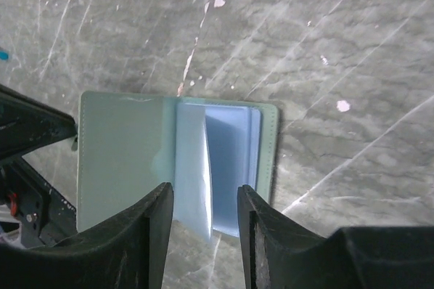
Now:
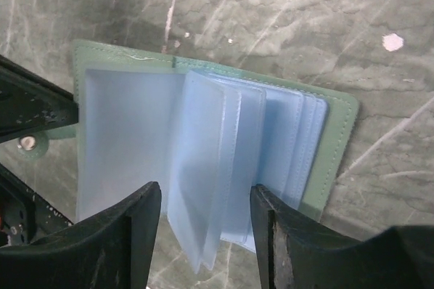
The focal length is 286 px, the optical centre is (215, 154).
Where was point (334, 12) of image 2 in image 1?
[306, 79]
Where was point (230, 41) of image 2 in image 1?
[232, 87]
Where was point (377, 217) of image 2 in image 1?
[327, 228]
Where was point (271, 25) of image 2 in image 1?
[263, 81]
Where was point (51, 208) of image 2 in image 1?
[65, 202]
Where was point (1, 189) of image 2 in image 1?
[21, 180]
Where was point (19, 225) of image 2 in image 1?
[34, 214]
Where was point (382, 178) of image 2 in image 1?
[332, 199]
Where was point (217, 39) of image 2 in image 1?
[223, 84]
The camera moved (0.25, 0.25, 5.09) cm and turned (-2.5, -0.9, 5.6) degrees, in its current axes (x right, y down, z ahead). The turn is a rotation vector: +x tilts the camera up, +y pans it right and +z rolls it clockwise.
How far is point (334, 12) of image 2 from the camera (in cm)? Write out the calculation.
Match in image 1: (306, 79)
Lens distortion: small
With the camera's turn undone = (306, 79) rotated by (2.5, 0.9, -5.6) degrees = (304, 56)
Disparity in y = 56 - 12 = 44 px
Pixels from centre = 56 - 154 = -98 px
Depth = (focal length * move down - pixels from centre * move ahead) / disparity = (286 * 0.25 - (-98) * 5.09) / 44 = (71.5 - (-498.82)) / 44 = 570.32 / 44 = 13.0 cm
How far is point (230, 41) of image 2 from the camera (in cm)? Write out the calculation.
Match in image 1: (232, 87)
Lens distortion: small
With the camera's turn undone = (232, 87) rotated by (2.5, 0.9, -5.6) degrees = (229, 72)
Disparity in y = 72 - 41 = 31 px
Pixels from centre = 72 - 154 = -82 px
Depth = (focal length * move down - pixels from centre * move ahead) / disparity = (286 * 0.25 - (-82) * 5.09) / 31 = (71.5 - (-417.38)) / 31 = 488.88 / 31 = 15.8 cm
